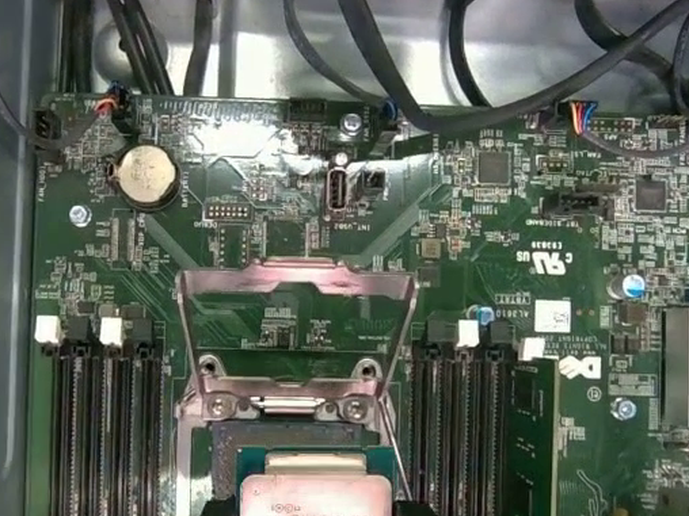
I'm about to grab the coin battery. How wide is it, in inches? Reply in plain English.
Width-wise, the coin battery comes in at 0.8 inches.
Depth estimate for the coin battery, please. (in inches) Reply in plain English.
Along the camera's viewing axis, the coin battery is 7.2 inches out.
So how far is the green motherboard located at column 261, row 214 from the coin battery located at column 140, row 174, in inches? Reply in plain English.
The real-world distance between the green motherboard and the coin battery is approximately 1.7 inches.
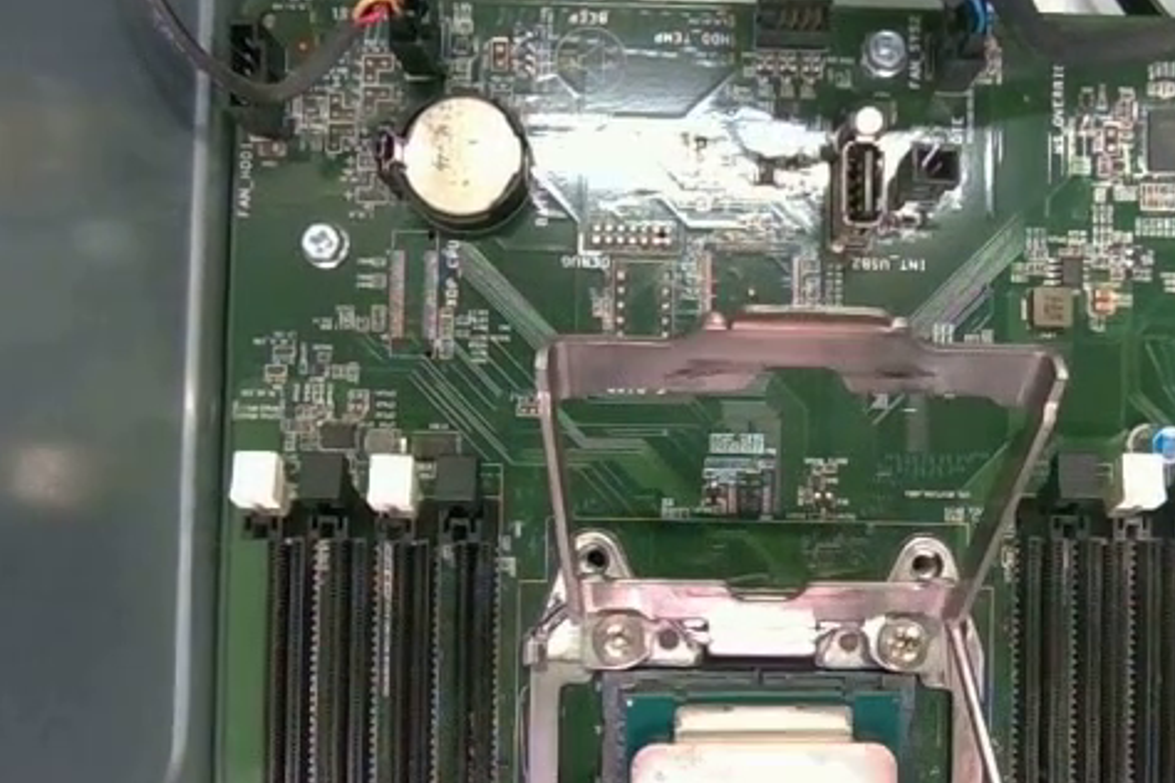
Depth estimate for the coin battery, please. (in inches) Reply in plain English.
Along the camera's viewing axis, the coin battery is 6.4 inches out.
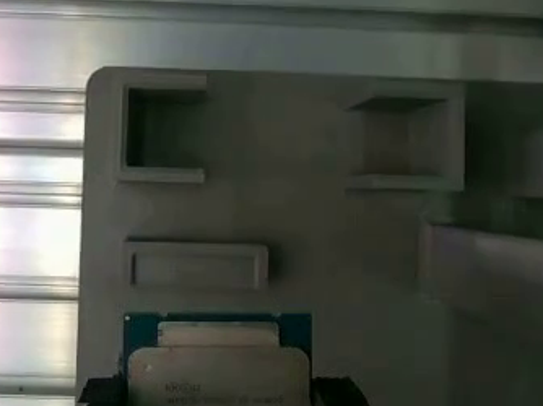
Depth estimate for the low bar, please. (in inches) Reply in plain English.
Along the camera's viewing axis, the low bar is 10.0 inches out.
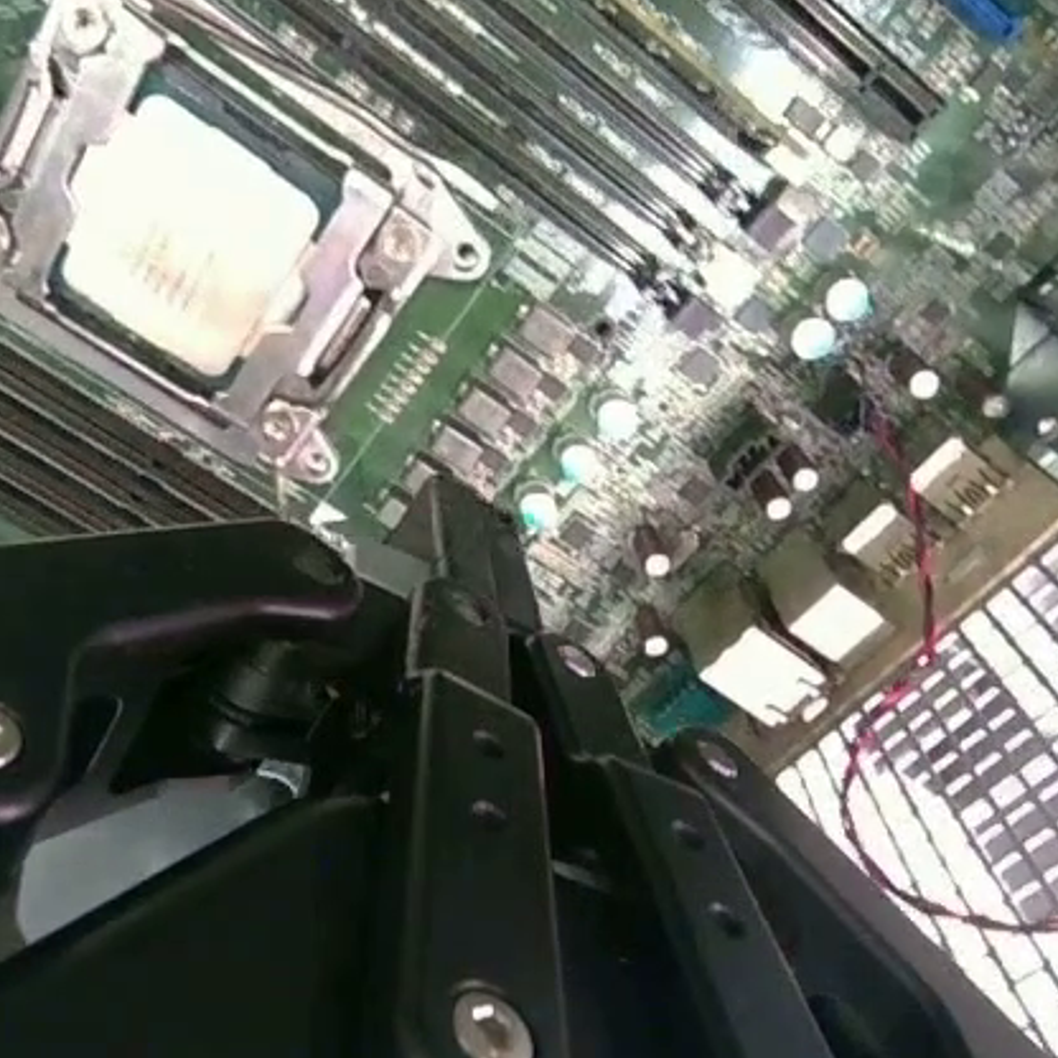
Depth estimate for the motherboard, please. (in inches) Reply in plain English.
Along the camera's viewing axis, the motherboard is 8.5 inches out.
